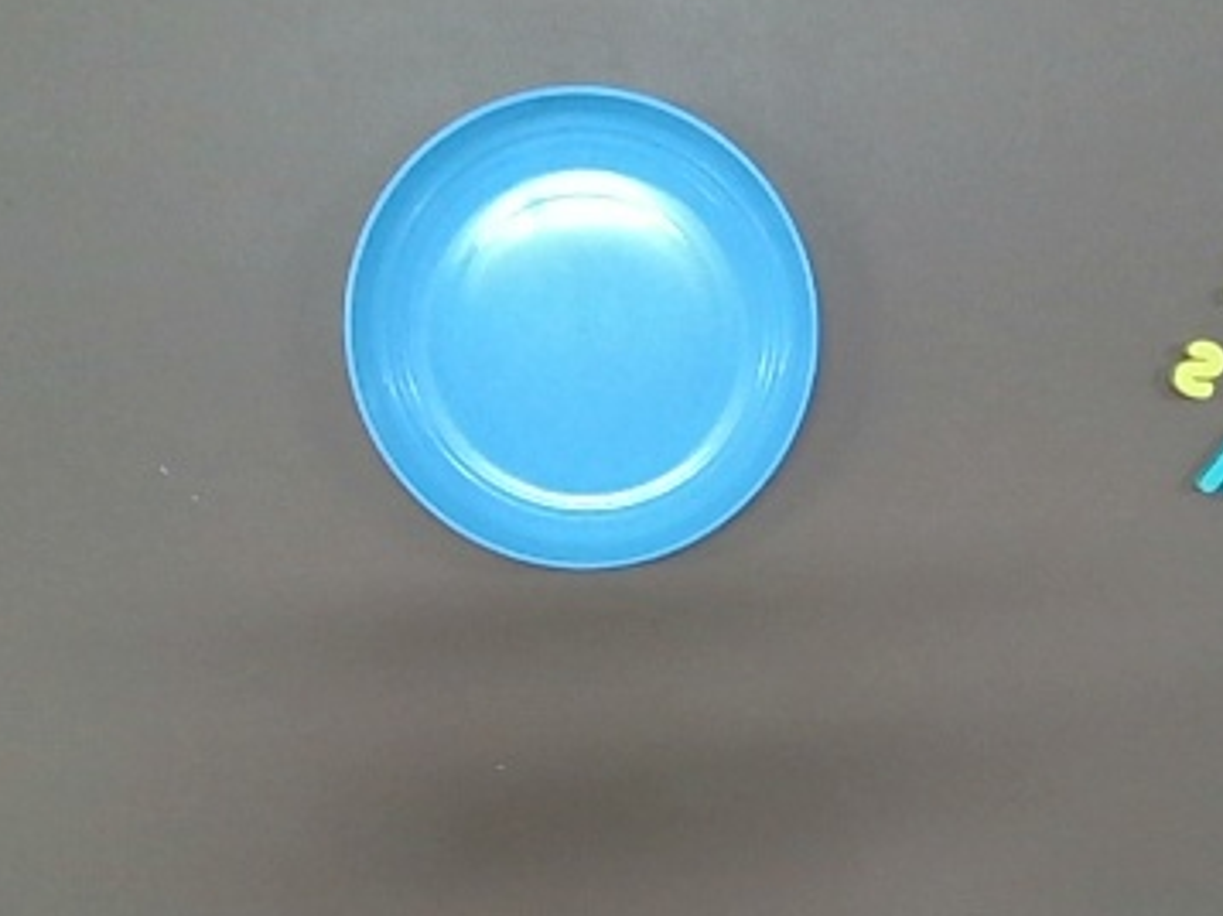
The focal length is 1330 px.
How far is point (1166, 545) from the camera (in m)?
0.609
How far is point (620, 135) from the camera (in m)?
0.546
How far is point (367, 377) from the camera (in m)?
0.559
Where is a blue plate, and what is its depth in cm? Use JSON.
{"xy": [582, 288], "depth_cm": 56.6}
